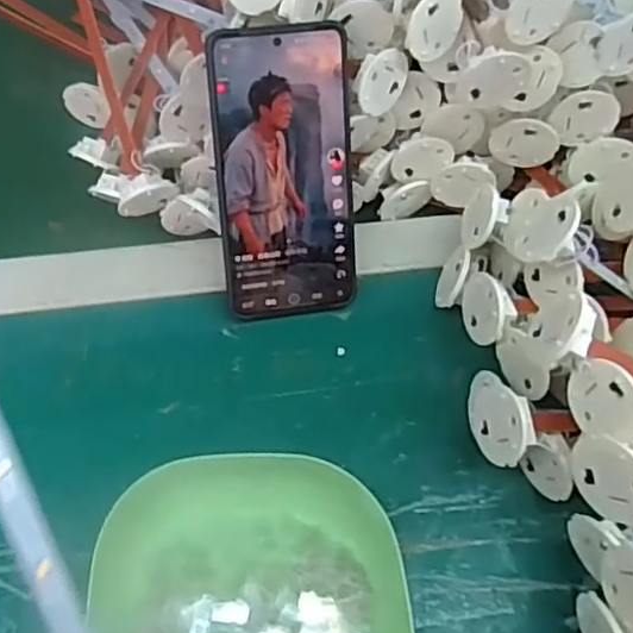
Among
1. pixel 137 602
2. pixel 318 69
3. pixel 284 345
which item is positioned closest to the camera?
pixel 137 602

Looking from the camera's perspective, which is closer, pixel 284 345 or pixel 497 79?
pixel 497 79

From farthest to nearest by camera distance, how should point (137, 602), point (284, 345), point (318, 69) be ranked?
point (284, 345) → point (318, 69) → point (137, 602)

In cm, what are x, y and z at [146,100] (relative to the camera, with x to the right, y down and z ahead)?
(-11.1, -14.1, 43.7)

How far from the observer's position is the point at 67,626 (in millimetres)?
217

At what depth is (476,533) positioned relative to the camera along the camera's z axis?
1.265 ft

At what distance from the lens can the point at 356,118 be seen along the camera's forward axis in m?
0.40

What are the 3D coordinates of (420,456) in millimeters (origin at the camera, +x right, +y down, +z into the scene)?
(55, 75, 398)

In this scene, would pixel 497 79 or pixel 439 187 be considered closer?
pixel 497 79

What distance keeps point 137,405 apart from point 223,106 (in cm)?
17.1

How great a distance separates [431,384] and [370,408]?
40 mm

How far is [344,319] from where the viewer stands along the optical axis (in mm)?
430

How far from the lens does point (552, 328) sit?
33.5 cm

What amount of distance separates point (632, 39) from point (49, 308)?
0.34 meters

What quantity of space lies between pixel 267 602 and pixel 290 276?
0.563 feet

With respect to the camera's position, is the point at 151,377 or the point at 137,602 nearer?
the point at 137,602

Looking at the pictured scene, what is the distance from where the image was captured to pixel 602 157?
424mm

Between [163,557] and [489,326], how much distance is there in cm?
20.7

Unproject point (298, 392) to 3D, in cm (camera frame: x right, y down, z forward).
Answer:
(-1.1, 4.2, 39.9)

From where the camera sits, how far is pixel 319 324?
1.393 ft

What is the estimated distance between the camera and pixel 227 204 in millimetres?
385

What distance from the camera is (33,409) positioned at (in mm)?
366

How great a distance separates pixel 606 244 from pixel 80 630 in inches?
12.98
